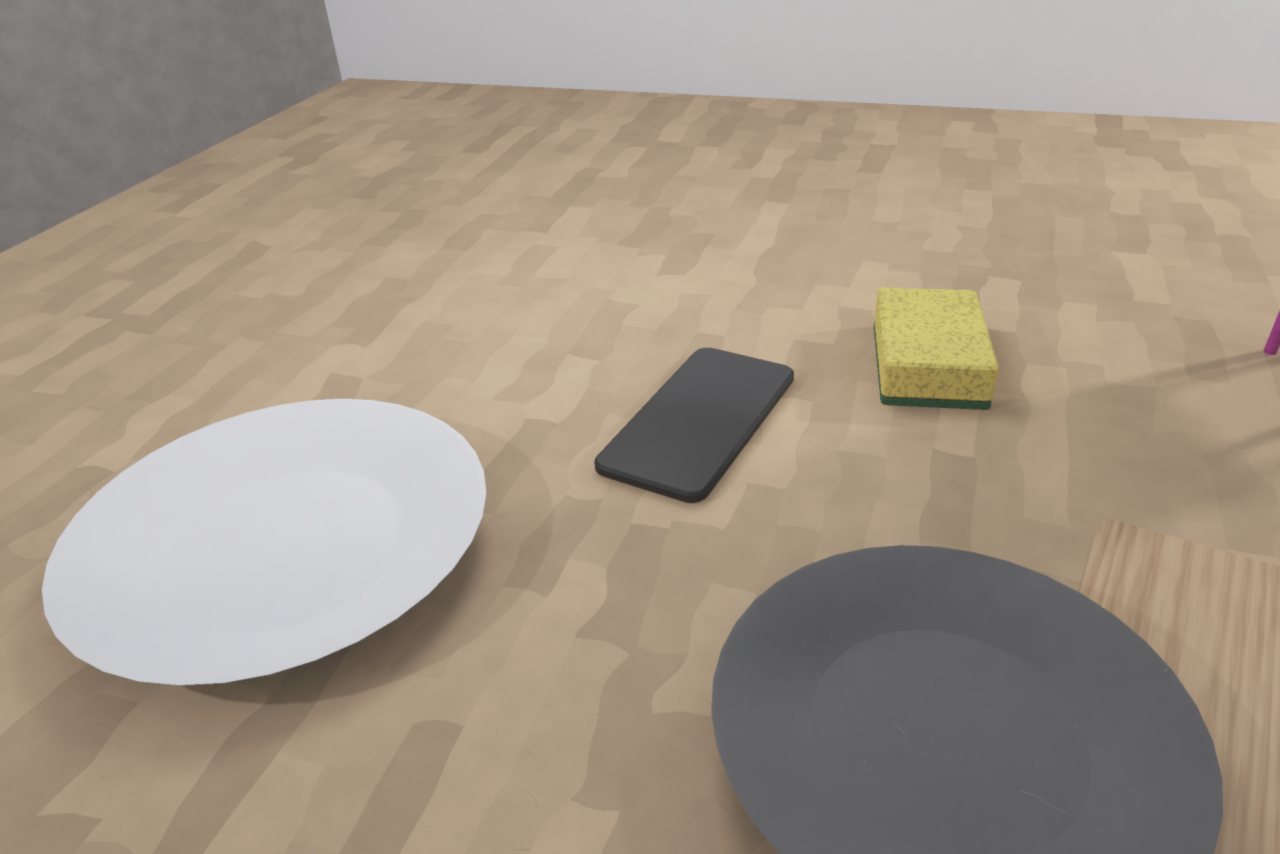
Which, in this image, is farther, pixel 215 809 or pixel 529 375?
pixel 529 375

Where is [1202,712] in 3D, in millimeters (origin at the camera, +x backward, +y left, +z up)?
(-407, -245, -124)

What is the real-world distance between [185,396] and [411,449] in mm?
205

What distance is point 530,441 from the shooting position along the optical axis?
1.952ft

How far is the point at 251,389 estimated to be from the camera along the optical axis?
66.1 cm

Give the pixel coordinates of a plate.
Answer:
[264, 541]

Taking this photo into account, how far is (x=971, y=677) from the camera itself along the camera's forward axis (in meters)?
0.423

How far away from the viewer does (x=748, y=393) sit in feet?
2.013

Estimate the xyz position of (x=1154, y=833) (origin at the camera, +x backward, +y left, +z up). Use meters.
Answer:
(-0.349, -0.192, -0.152)

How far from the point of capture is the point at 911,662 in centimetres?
43.1

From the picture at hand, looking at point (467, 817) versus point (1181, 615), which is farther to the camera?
point (1181, 615)

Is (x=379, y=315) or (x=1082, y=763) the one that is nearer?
(x=1082, y=763)

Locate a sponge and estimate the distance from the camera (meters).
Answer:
(933, 349), 0.601 meters

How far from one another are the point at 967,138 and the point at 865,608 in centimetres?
73.3

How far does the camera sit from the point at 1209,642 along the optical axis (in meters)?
0.438

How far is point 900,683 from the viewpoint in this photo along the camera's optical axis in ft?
1.384

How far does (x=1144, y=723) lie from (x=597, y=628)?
0.244 metres

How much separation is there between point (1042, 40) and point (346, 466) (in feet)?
2.961

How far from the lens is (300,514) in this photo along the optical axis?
0.540m
